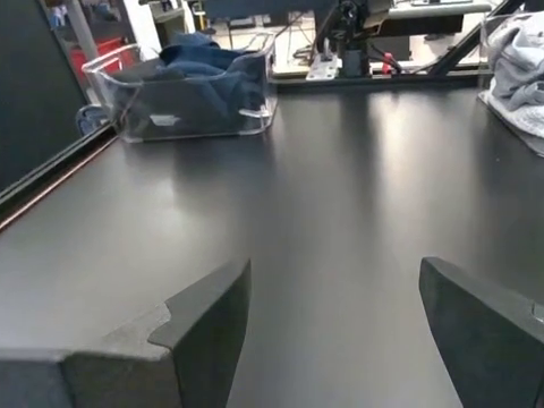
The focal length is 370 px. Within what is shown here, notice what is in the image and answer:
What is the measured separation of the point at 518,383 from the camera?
60mm

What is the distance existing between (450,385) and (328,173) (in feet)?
0.891

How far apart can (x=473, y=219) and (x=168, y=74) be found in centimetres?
43.1

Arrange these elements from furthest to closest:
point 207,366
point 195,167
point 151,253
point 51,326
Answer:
point 195,167, point 151,253, point 51,326, point 207,366

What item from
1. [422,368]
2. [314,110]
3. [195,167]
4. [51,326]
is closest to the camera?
[422,368]

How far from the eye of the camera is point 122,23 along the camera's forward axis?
345.3cm

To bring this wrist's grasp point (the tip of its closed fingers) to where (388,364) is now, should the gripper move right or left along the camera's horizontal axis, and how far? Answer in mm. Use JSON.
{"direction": "right", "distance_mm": 54}

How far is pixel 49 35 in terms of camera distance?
1.762 metres

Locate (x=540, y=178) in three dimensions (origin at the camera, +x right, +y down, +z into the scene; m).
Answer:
(0.287, -0.028, 0.368)

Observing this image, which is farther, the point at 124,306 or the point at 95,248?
the point at 95,248

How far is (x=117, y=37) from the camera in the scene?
3.531 m

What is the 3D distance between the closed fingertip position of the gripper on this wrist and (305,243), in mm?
228

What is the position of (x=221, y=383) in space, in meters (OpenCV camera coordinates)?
(-0.011, 0.040, 0.082)

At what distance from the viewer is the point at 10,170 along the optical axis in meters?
1.730

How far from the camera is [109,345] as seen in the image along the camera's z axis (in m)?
0.063

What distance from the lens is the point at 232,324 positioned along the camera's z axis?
0.089 metres

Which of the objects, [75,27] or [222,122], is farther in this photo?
[75,27]

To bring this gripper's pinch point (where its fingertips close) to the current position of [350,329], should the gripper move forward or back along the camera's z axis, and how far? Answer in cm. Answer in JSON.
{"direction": "forward", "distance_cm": 14.3}

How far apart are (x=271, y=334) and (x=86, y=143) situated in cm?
45.6

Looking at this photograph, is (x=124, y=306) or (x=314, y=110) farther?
(x=314, y=110)

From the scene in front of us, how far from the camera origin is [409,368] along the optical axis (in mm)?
219

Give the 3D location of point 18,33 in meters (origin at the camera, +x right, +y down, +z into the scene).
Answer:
(-1.061, -0.718, 1.641)

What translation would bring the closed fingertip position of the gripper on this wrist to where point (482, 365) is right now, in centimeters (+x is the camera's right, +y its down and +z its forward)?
(2.3, 1.2, -3.7)

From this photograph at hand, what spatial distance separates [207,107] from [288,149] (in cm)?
13.5

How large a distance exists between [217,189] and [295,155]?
0.116m

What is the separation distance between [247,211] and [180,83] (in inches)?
9.33

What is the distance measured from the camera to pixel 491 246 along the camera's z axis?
0.295 meters
